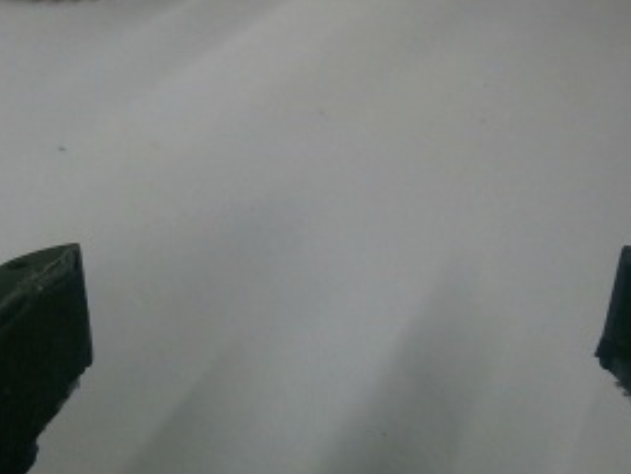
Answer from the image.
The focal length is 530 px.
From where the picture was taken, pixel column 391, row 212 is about 0.172 m away.
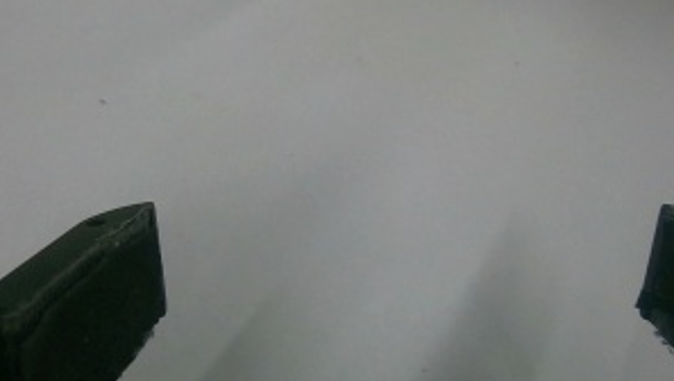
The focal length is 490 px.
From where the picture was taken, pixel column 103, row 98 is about 0.164 m away.
